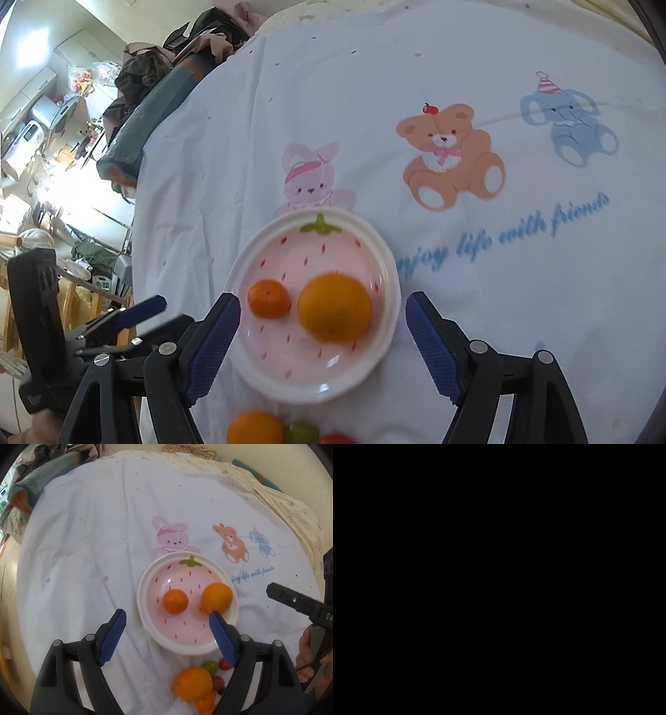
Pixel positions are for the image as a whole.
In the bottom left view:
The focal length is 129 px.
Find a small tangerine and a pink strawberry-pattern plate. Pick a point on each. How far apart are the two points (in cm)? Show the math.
Small tangerine: at (175, 600), depth ≈ 20.3 cm
Pink strawberry-pattern plate: at (183, 644), depth ≈ 19.1 cm
Difference across the image ≈ 7.4 cm
Depth difference = 20.3 − 19.1 = 1.2 cm
Total distance = √(difference across the image² + depth difference²) = √(7.4² + 1.2²) = 7.5 cm
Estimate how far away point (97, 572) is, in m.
0.214
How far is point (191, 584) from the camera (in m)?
0.261
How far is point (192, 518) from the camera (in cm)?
33.1
